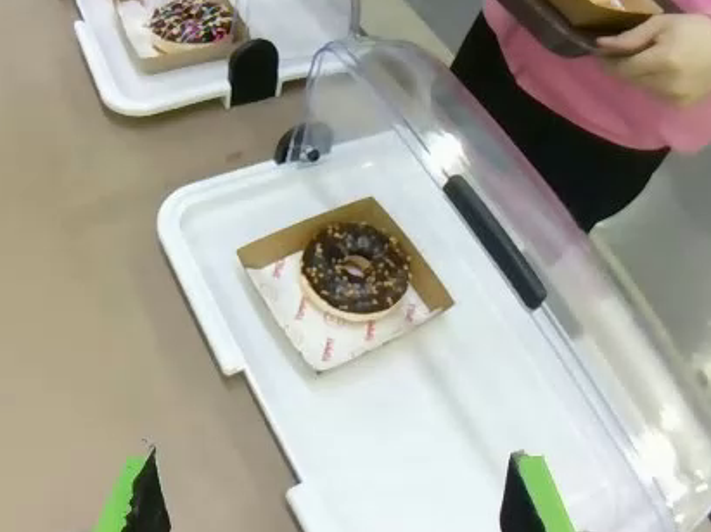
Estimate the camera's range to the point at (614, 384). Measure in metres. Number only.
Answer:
0.329
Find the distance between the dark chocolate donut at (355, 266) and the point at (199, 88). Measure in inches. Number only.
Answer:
10.0
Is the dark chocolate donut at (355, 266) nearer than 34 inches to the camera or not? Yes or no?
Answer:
yes
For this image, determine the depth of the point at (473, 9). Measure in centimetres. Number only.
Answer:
251.5
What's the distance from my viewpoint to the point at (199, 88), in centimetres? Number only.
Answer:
61.0
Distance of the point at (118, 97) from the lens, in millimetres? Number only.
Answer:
584
